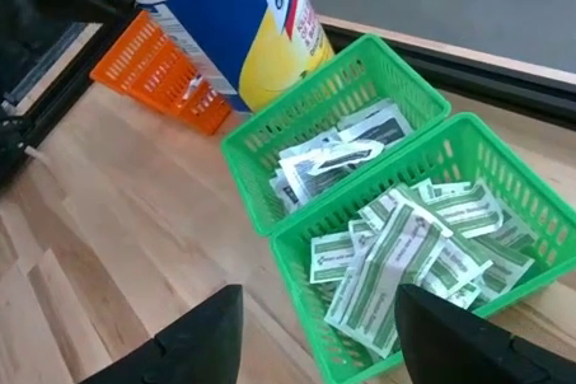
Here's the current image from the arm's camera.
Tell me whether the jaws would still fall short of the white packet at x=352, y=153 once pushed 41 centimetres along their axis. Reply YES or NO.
NO
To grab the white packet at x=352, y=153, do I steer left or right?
right
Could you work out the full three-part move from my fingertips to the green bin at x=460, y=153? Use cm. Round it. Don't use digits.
right: ten centimetres, up: one centimetre and forward: seventeen centimetres
